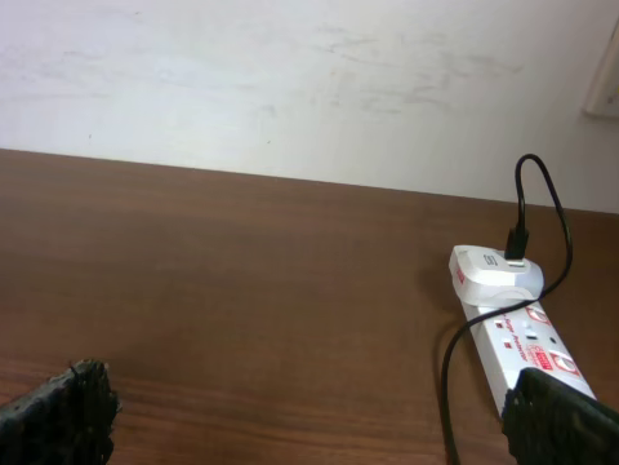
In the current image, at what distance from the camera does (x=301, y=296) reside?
38.8 cm

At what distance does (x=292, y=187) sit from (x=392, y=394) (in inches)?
13.89

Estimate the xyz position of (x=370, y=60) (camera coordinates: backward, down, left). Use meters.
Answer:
(-0.532, -0.220, -0.079)

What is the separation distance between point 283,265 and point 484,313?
0.194 meters

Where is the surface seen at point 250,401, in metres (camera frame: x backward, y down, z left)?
(-0.287, 0.115, 0.040)

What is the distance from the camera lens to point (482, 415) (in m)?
0.291

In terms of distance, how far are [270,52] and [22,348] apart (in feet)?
1.386

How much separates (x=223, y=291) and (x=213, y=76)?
31.7 cm

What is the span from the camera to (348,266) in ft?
1.430

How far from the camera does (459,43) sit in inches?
20.25

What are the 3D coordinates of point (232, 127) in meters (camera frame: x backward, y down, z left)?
(-0.591, -0.148, 0.108)

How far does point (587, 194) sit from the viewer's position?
599 mm

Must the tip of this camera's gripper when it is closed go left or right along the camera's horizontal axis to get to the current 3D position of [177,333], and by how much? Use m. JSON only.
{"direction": "left", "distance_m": 0.107}

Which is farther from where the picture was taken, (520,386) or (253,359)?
(253,359)

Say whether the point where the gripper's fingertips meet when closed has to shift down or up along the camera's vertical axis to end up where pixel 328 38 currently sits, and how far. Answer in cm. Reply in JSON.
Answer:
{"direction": "up", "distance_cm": 27.9}

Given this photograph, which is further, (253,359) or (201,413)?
(253,359)

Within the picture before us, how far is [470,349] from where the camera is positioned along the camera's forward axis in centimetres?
34.5

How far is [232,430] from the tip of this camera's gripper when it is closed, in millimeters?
201

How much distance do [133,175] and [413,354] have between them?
454mm

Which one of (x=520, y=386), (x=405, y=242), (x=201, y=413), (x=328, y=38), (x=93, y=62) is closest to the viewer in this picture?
(x=520, y=386)

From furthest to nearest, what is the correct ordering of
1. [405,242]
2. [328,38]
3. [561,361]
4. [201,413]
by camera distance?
[328,38]
[405,242]
[561,361]
[201,413]

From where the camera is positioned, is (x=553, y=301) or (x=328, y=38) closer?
(x=553, y=301)

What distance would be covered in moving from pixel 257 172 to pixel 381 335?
0.350 metres

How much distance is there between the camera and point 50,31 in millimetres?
545

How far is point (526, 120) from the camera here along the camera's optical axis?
55.4cm

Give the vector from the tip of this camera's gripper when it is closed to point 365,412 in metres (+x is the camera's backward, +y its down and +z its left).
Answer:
(-0.190, 0.088, -0.037)

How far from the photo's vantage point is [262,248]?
1.486ft
